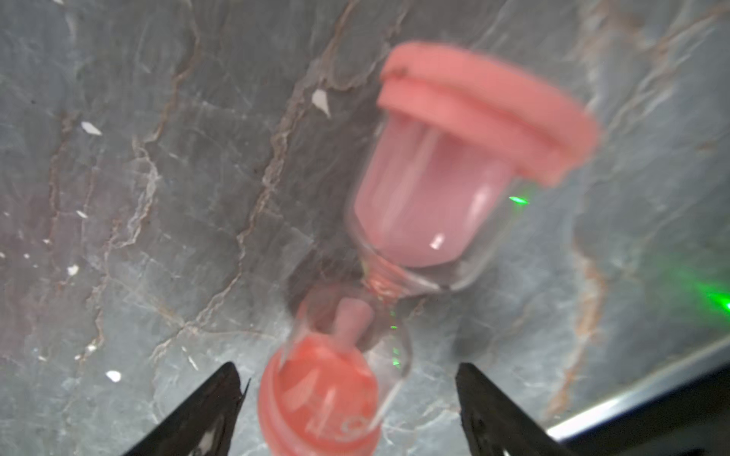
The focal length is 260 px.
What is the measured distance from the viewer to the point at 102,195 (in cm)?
9.4

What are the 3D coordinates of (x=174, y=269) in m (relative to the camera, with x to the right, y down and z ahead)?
(-0.072, 0.016, 0.103)

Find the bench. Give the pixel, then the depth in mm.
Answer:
[159, 198], 93 mm

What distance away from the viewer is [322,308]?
0.10 m

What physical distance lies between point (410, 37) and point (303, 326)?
0.10 meters

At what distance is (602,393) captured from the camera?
0.345 ft

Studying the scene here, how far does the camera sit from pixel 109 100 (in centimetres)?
8.3

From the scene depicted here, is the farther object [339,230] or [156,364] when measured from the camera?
[156,364]

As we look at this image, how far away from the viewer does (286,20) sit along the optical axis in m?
0.07

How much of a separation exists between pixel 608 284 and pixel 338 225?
0.316 feet

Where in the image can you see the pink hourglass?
(426, 204)

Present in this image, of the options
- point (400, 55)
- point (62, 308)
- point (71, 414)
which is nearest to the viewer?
point (400, 55)

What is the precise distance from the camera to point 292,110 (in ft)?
0.26

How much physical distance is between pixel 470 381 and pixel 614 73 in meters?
0.09

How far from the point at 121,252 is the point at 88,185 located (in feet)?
0.08

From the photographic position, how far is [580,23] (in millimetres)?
66

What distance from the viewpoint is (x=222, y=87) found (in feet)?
0.26

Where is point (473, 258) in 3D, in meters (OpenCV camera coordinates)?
(0.042, 0.010, 0.090)

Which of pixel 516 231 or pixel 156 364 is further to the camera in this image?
pixel 156 364
